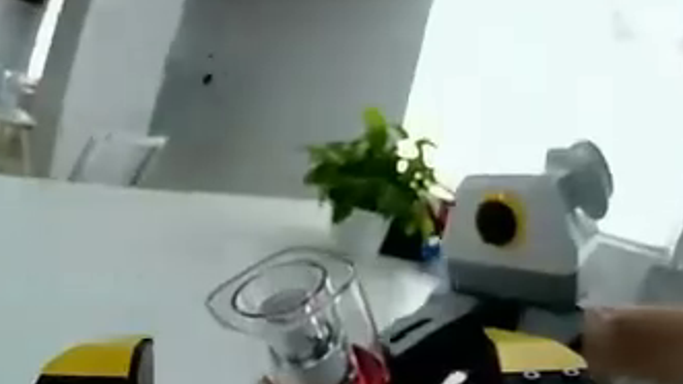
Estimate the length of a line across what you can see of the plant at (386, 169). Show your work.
Real size ≈ 31.3 cm
Edges: (312, 157), (434, 178)
Apparent size = √((434 − 312)² + (178 − 157)²) = 124 px
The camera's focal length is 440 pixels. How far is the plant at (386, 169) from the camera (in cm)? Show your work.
Distance from the camera = focal length × real size / apparent size = 440 × 31.3 / 124 = 111.1 cm
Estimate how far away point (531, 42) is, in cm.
210.0
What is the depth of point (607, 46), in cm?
185.1
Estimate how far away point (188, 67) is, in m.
3.328
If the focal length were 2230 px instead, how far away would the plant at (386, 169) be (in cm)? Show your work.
Distance from the camera = focal length × real size / apparent size = 2230 × 31.3 / 124 = 562.9 cm
